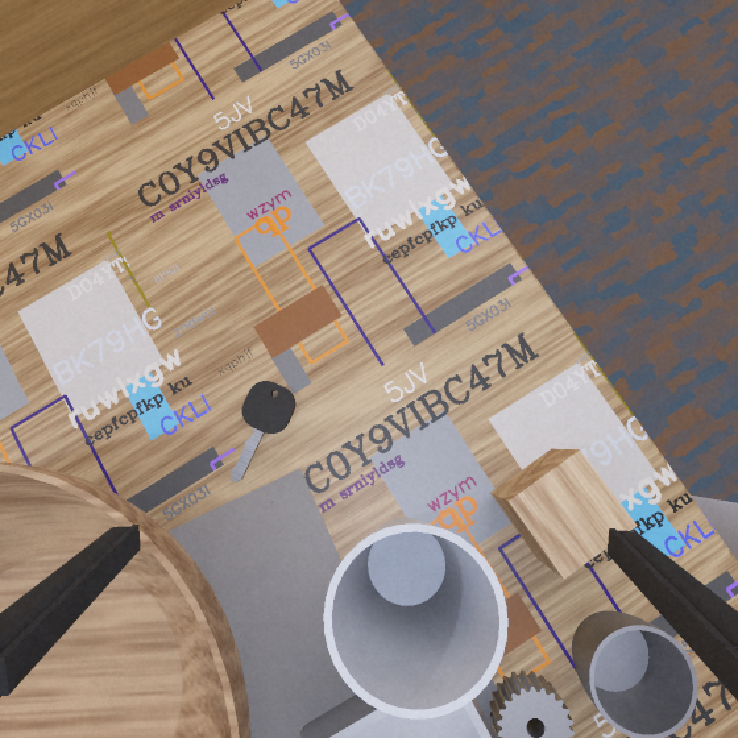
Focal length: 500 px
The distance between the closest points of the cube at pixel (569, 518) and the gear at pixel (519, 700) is 5.5 cm.
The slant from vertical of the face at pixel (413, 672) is 7°.
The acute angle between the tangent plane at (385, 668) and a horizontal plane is 83°.
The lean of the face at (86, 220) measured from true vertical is 90°.
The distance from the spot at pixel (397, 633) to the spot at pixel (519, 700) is 7.0 cm.
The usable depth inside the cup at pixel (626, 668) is 3.1 cm.
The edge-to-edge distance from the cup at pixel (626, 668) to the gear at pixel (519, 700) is 1.1 cm.
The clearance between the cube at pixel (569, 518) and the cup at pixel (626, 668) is 3.3 cm.
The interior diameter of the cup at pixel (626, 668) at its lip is 4.3 cm.
